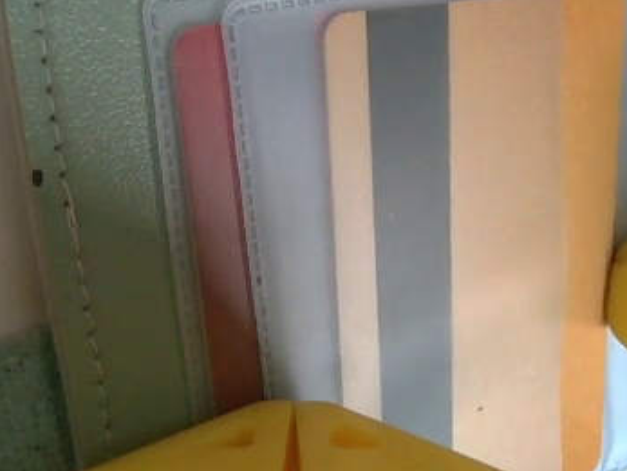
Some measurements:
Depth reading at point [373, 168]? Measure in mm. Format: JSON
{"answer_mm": 90}
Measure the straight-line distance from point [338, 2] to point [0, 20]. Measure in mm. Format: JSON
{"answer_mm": 38}
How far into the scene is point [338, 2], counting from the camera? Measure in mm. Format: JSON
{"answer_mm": 83}
